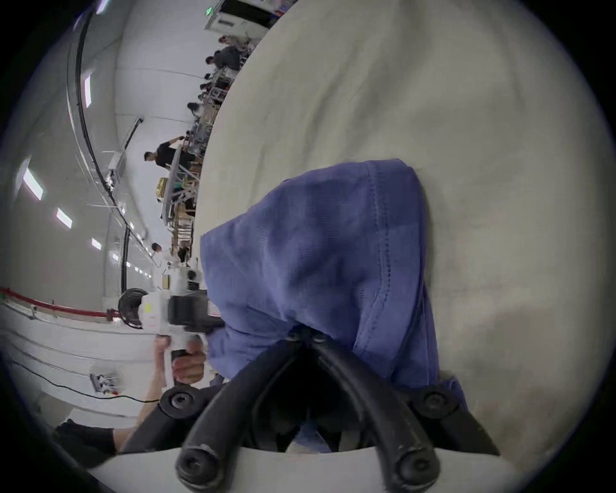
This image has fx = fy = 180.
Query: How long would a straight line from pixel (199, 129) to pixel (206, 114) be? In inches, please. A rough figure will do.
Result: 47 in
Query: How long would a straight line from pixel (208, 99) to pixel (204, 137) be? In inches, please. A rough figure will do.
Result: 63 in
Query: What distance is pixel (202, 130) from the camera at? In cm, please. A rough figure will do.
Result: 462 cm
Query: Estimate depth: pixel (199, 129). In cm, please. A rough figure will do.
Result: 449 cm
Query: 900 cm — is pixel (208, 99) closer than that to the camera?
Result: Yes
